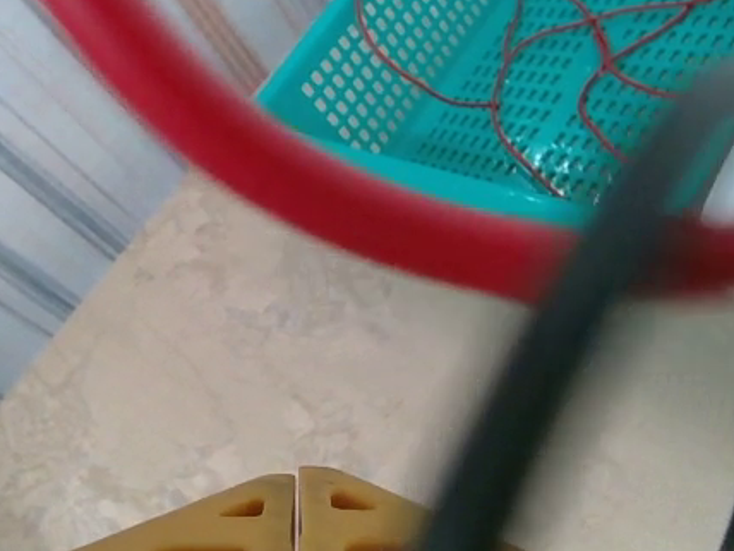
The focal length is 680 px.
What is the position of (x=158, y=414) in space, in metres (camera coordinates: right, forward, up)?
(-0.145, 0.460, -0.097)

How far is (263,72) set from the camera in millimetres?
700

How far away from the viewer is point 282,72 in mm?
425

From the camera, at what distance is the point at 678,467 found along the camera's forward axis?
0.316 meters

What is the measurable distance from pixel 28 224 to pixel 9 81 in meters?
0.125

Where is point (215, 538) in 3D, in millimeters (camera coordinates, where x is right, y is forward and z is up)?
(-16, 72, -28)

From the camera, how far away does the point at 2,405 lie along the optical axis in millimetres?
538

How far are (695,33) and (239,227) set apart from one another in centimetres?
33.6

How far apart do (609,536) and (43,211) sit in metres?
0.510

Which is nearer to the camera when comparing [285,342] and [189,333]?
[285,342]

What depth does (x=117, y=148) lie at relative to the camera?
0.612 metres

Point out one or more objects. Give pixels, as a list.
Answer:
- black cable (575, 349)

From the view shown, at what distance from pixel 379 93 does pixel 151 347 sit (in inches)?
9.88

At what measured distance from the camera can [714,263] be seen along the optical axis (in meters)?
0.074

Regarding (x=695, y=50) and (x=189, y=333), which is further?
(x=189, y=333)

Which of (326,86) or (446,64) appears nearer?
(326,86)

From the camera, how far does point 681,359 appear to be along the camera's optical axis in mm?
339

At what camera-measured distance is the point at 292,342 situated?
0.443 metres
